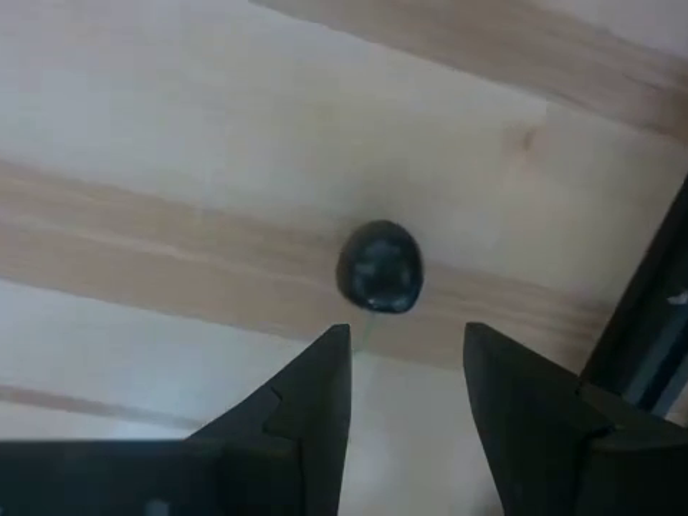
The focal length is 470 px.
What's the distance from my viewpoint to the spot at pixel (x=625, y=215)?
In camera coordinates, the spot at pixel (x=625, y=215) has a depth of 13.8 cm.
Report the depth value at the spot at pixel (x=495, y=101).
Relative to the camera, the spot at pixel (x=495, y=101) sits at a depth of 12.4 cm.
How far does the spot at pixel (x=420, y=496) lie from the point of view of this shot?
The distance between the lens and the spot at pixel (x=420, y=496) is 17.9 cm.
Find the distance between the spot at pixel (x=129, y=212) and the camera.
The depth of the spot at pixel (x=129, y=212) is 13.1 cm.
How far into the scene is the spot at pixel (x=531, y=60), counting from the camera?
In this image, the depth of the spot at pixel (x=531, y=60) is roughly 12.0 cm.
